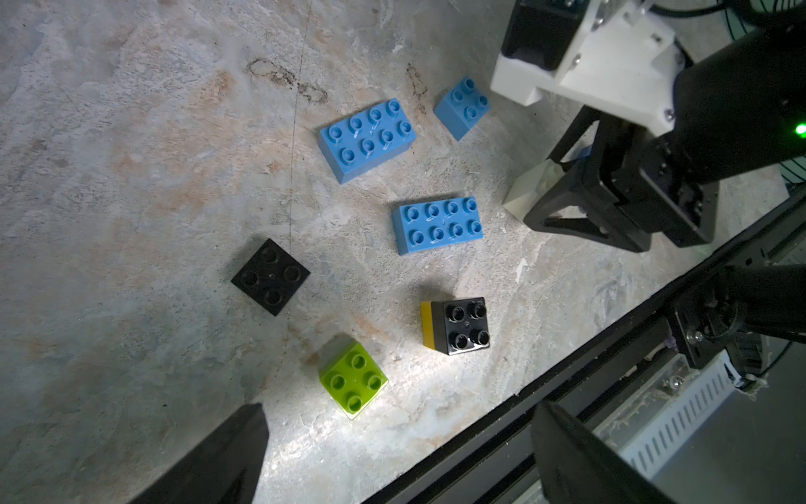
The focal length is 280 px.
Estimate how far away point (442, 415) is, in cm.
21.0
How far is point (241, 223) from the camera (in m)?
0.184
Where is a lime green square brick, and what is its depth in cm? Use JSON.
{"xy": [353, 382], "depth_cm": 17.4}
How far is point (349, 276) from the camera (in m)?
0.201
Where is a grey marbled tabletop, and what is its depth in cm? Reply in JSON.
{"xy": [130, 174], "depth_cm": 16.8}
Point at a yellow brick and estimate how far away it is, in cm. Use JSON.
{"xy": [428, 325], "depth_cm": 20.1}
